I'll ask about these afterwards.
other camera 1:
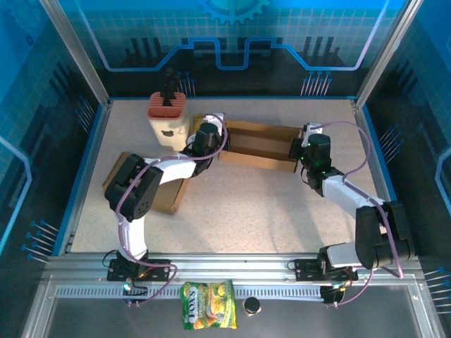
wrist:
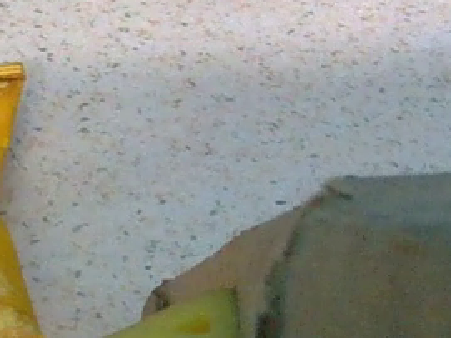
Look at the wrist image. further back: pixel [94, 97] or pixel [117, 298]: pixel [94, 97]
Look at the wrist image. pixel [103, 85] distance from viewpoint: 11.4 inches
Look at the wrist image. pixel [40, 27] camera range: 12.0 inches
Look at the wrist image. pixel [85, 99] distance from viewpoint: 11.2 inches
